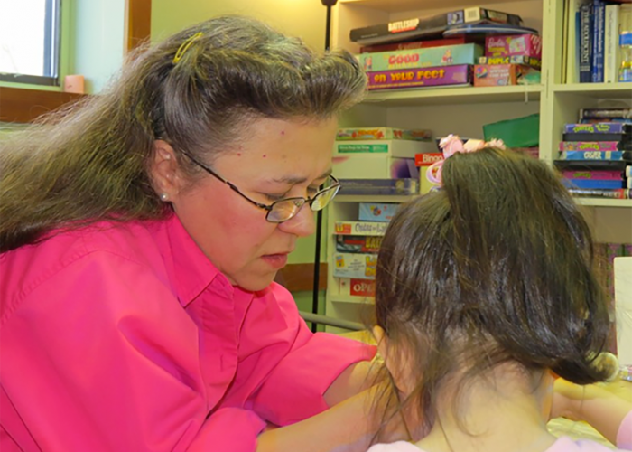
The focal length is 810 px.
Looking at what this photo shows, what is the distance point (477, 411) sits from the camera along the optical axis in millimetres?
793

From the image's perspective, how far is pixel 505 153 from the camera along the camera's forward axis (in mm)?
874

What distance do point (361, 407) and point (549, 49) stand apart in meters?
1.64

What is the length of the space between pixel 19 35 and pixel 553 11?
5.21 ft

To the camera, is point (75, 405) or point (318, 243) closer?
point (75, 405)

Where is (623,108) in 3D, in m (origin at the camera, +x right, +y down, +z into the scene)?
(0.90, -0.35, 2.37)

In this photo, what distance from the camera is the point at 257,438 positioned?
3.40 ft

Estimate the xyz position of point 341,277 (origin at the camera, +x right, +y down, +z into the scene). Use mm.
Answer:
(90, 179, 2842)

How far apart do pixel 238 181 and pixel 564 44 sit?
1617 mm

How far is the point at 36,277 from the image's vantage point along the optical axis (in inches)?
38.0

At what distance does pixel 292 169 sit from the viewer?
43.9 inches

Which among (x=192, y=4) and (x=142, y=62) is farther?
(x=192, y=4)

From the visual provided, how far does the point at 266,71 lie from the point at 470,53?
1.59 m

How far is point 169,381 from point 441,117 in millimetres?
2114

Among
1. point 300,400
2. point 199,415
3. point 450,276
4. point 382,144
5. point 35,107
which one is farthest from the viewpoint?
point 382,144

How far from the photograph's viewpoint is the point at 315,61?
1156 mm

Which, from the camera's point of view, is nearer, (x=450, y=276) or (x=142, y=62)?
(x=450, y=276)

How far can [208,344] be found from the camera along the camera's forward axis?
3.86ft

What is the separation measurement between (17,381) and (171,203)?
13.6 inches

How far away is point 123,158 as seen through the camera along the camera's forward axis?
1128mm

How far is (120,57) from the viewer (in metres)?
2.38

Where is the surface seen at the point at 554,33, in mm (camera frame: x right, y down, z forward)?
(699, -561, 2365)

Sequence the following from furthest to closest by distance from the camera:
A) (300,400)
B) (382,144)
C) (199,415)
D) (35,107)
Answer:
(382,144) → (35,107) → (300,400) → (199,415)
